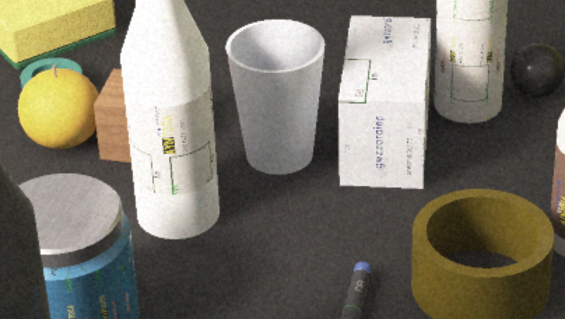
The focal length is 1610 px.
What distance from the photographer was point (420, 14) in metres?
1.394

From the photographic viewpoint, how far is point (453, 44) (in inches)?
47.86

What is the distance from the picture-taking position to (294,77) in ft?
3.787

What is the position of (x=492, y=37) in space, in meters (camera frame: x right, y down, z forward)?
(0.158, -0.092, 1.211)

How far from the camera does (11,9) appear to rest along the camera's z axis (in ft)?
4.416

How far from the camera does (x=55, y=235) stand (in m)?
1.009

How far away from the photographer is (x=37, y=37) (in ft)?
4.383

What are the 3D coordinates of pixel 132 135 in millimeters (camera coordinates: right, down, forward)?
(-104, -17, 1121)

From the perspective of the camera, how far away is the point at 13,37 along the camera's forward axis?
132.3cm

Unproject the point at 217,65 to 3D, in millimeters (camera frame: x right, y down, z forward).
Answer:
(-54, -78, 1339)

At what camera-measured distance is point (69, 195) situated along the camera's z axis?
41.02 inches

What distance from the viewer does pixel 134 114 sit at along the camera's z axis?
110.3 centimetres
